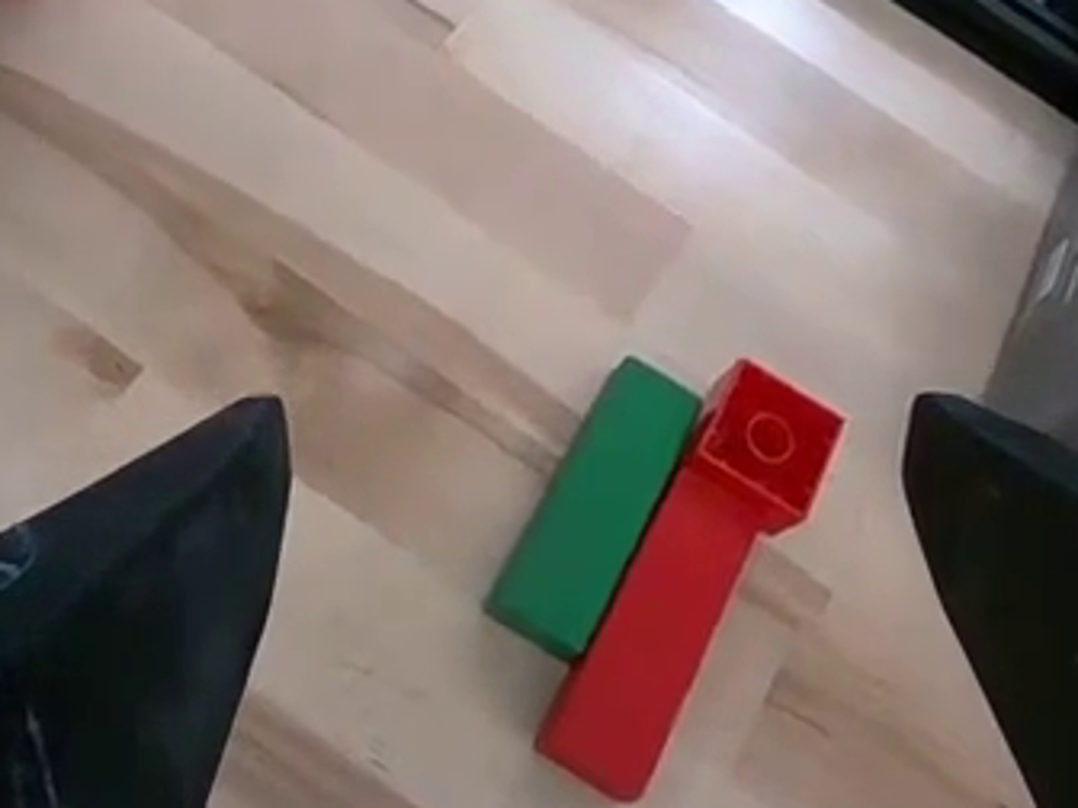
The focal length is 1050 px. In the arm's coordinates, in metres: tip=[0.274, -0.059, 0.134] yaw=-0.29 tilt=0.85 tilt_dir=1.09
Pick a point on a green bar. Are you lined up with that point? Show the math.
Green bar: pixel (553, 588)
Going straight down, the gripper lands at: (430, 645)
Error right in the picture ≈ 0.027 m
Error up in the picture ≈ 0.012 m
Picture right, in the arm's axes = (cos(yaw), sin(yaw)) = (cos(-0.29), sin(-0.29)) = (0.958, -0.286)
Picture up, in the arm's axes = (-sin(yaw), cos(yaw)) = (0.286, 0.958)
Move = error right · picture right + error up · picture up = 0.027 · (0.958, -0.286) + 0.012 · (0.286, 0.958) = (0.029, 0.004) m
Goal = tip + move = (0.274, -0.059) + (0.029, 0.004) = (0.303, -0.055) m
Distance to move = √(0.029² + 0.004²) = 0.029 m
Lined up (within 0.02 m)? 0.029 ≥ 0.02, so no
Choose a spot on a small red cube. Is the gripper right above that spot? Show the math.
Small red cube: pixel (768, 434)
Going straight down, the gripper lands at: (430, 645)
Error right in the picture ≈ 0.084 m
Error up in the picture ≈ 0.052 m
Picture right, in the arm's axes = (cos(yaw), sin(yaw)) = (cos(-0.29), sin(-0.29)) = (0.958, -0.286)
Picture up, in the arm's axes = (-sin(yaw), cos(yaw)) = (0.286, 0.958)
Move = error right · picture right + error up · picture up = 0.084 · (0.958, -0.286) + 0.052 · (0.286, 0.958) = (0.095, 0.026) m
Goal = tip + move = (0.274, -0.059) + (0.095, 0.026) = (0.369, -0.033) m
Distance to move = √(0.095² + 0.026²) = 0.098 m
Lined up (within 0.02 m)? 0.098 ≥ 0.02, so no
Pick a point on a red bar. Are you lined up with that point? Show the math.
Red bar: pixel (611, 716)
Going straight down, the gripper lands at: (430, 645)
Error right in the picture ≈ 0.039 m
Error up in the picture ≈ -0.016 m
Picture right, in the arm's axes = (cos(yaw), sin(yaw)) = (cos(-0.29), sin(-0.29)) = (0.958, -0.286)
Picture up, in the arm's axes = (-sin(yaw), cos(yaw)) = (0.286, 0.958)
Move = error right · picture right + error up · picture up = 0.039 · (0.958, -0.286) + (-0.016) · (0.286, 0.958) = (0.033, -0.026) m
Goal = tip + move = (0.274, -0.059) + (0.033, -0.026) = (0.307, -0.085) m
Distance to move = √(0.033² + (-0.026)²) = 0.042 m
Lined up (within 0.02 m)? 0.042 ≥ 0.02, so no
